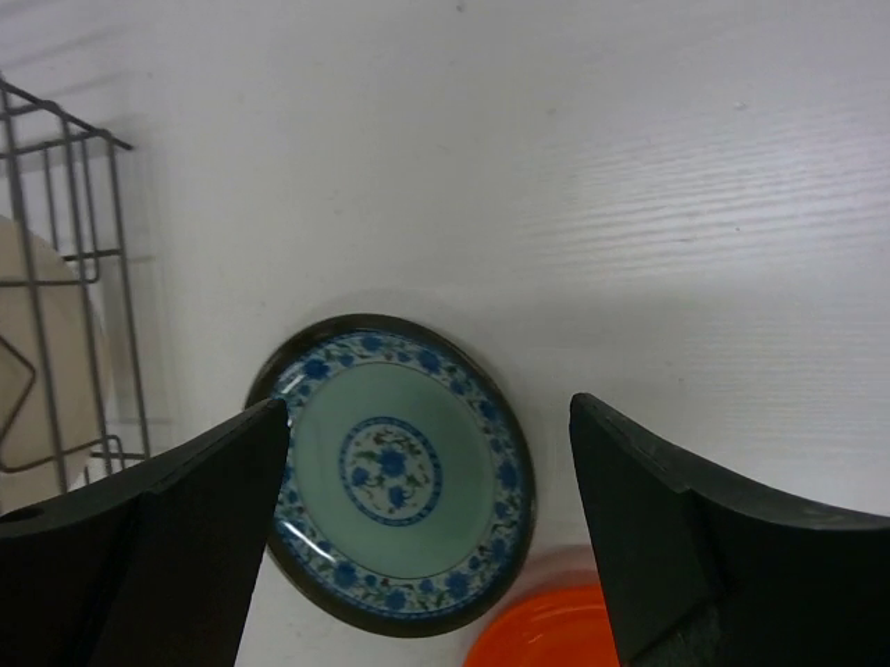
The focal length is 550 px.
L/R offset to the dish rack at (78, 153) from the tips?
21.0 cm left.

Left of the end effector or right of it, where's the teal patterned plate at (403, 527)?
Left.

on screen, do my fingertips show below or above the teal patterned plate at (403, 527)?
Above.

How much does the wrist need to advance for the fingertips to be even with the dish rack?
20.6 cm.

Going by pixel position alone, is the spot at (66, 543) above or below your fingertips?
Below.

